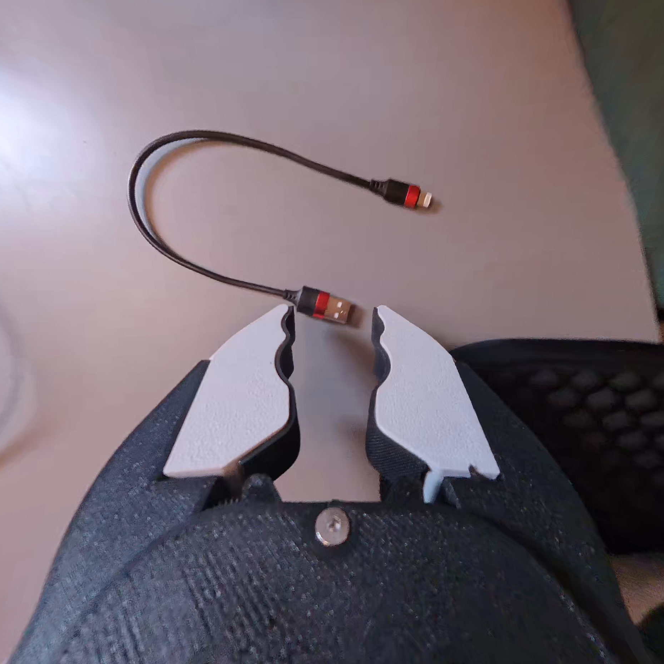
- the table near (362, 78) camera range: 146 millimetres
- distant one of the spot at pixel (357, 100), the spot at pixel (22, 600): the spot at pixel (22, 600)
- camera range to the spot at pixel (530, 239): 160 millimetres
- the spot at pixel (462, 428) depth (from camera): 72 millimetres
